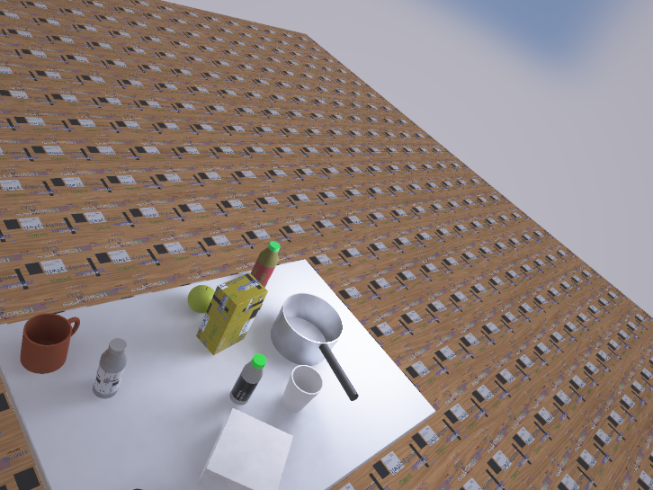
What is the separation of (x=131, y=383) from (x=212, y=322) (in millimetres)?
211

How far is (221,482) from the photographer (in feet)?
2.952

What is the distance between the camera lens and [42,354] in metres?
0.920

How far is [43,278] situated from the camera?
6.386 ft

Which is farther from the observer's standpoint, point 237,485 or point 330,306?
point 330,306

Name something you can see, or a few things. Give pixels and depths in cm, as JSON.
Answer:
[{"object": "bottle", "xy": [266, 263], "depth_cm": 134.0}, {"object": "box", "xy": [231, 313], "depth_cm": 108.3}, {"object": "cup", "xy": [307, 383], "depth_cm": 115.4}, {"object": "mug", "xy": [47, 334], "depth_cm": 99.6}]

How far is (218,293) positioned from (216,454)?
1.102ft

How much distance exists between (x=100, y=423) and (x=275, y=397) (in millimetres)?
377

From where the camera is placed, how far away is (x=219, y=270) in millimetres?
2414

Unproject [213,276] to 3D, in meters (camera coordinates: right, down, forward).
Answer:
(-0.539, 0.151, 2.364)

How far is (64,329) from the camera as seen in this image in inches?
38.66

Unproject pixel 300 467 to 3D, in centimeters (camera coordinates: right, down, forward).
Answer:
(-5.4, 47.0, 103.6)

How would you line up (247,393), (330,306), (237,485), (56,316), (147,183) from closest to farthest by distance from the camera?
1. (237,485)
2. (56,316)
3. (247,393)
4. (330,306)
5. (147,183)

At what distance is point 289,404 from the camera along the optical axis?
3.666 feet

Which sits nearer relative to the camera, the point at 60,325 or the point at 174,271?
the point at 60,325

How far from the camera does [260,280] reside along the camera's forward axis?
137.5 centimetres

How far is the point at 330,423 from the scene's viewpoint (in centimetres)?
115.5

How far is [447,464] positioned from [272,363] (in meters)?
1.269
